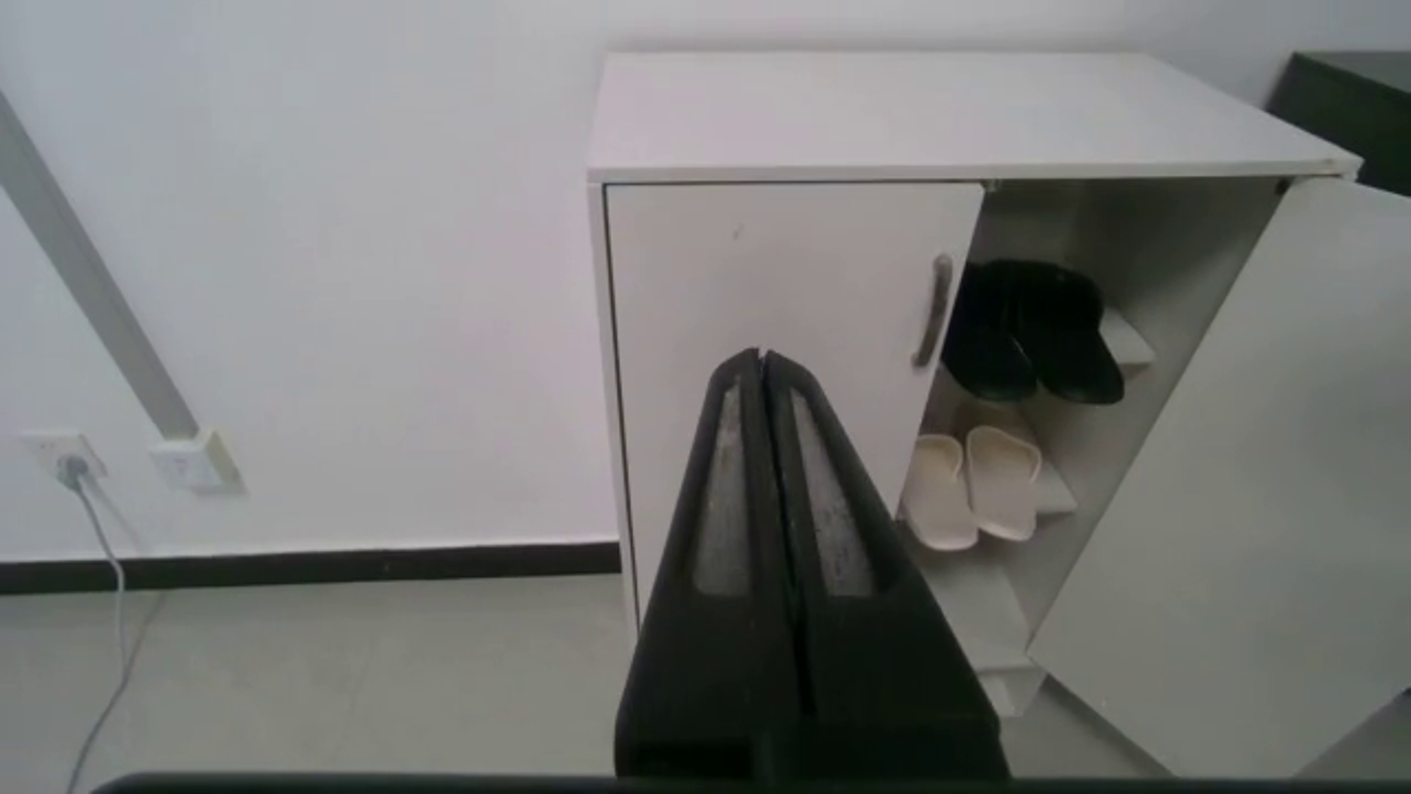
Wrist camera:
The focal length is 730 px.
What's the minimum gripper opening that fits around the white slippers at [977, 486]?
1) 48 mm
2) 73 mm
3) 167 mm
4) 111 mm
2) 73 mm
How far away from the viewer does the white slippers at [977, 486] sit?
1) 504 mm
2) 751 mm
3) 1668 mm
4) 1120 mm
2) 751 mm
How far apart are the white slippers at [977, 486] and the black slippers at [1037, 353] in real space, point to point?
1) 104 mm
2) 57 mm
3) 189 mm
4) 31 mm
3) 189 mm
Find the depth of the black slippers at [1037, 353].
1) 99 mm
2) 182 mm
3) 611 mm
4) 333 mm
3) 611 mm
